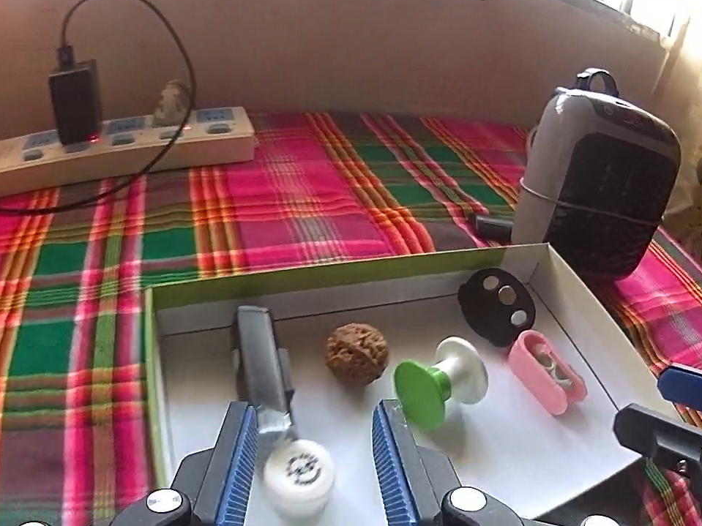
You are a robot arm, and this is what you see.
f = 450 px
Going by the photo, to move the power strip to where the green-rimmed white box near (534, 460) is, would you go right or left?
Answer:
right
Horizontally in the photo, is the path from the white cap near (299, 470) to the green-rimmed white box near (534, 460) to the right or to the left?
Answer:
right
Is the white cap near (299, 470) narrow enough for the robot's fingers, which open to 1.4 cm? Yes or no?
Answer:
no
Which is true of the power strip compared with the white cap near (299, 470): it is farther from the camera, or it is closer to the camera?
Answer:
farther
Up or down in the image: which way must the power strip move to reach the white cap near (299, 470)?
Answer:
down
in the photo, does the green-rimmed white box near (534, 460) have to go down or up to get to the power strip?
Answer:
up
